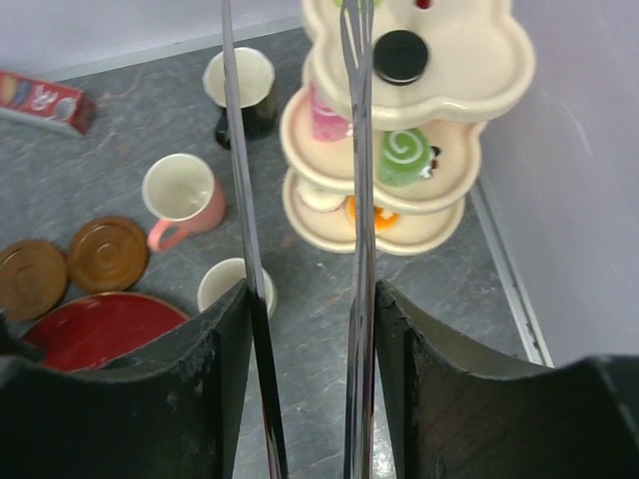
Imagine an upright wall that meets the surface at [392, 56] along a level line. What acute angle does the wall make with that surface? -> 89 deg
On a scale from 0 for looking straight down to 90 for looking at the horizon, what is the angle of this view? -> 13 deg
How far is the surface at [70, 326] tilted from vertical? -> 83 deg
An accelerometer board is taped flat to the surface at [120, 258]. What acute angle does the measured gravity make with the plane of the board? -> 84 deg
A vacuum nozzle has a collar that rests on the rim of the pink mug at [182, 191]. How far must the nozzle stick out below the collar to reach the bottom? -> 10 centimetres
